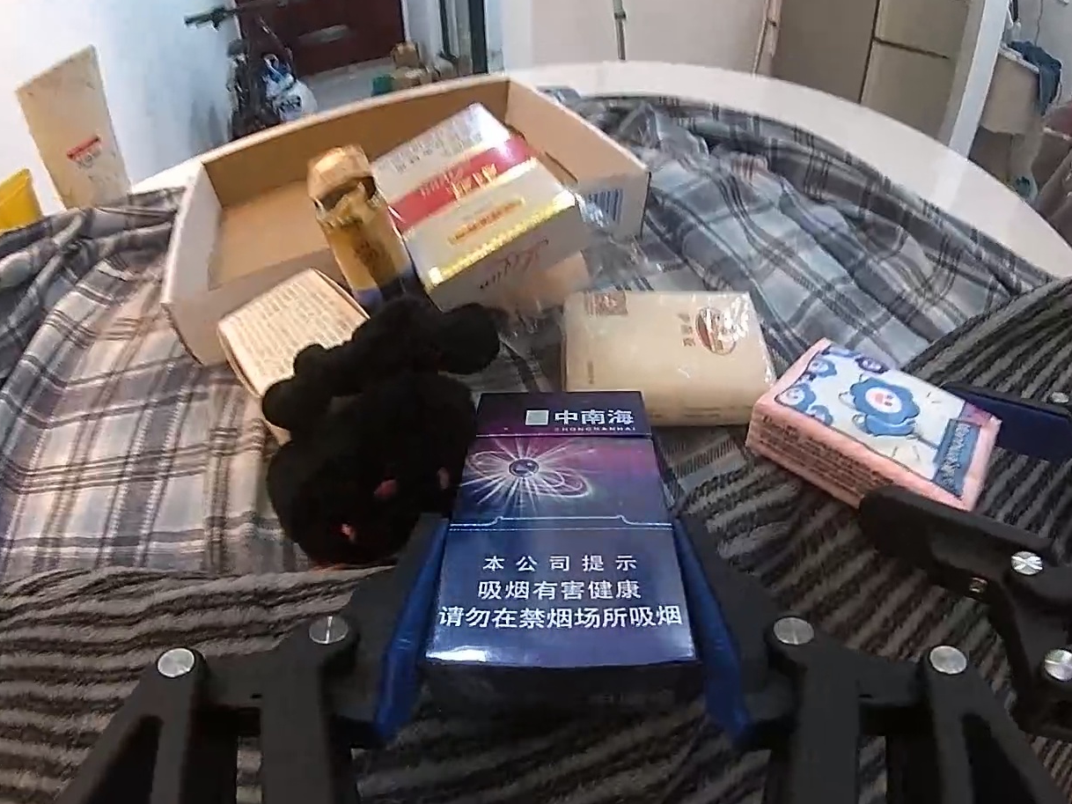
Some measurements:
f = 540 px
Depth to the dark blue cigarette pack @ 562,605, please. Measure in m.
Roughly 0.095m
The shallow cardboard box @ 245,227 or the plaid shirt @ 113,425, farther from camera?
The shallow cardboard box
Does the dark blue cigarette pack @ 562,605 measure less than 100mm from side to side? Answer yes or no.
Yes
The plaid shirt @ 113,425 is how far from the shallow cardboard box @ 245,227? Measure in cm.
Roughly 15.9cm
